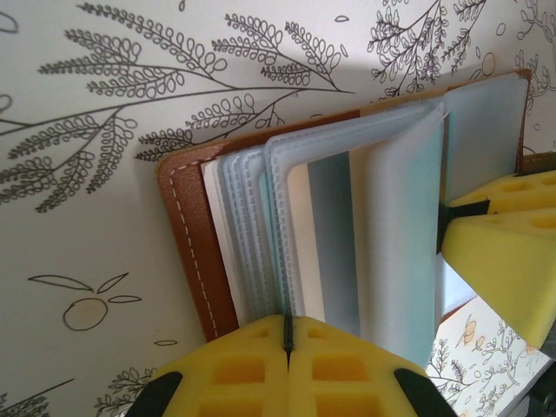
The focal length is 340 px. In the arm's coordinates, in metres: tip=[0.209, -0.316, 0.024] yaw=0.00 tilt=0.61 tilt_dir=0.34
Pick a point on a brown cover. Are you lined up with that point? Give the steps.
Brown cover: pixel (180, 175)
Going straight down, the gripper lands at: (267, 314)
Offset right in the image ≈ -0.024 m
Offset up in the image ≈ 0.046 m
Image right, in the arm's axes = (cos(yaw), sin(yaw)) = (cos(0.00), sin(0.00)) = (1.000, 0.000)
Image up, in the arm's axes = (-sin(yaw), cos(yaw)) = (0.000, 1.000)
Move = offset right * image right + offset up * image up = -0.024 * (1.000, 0.000) + 0.046 * (0.000, 1.000) = (-0.024, 0.046) m
Goal = tip + move = (0.209, -0.316) + (-0.024, 0.046) = (0.185, -0.270) m
Length of the move = sqrt((-0.024)^2 + 0.046^2) = 0.052 m
Lined up (within 0.02 m)? 0.052 >= 0.02, so no
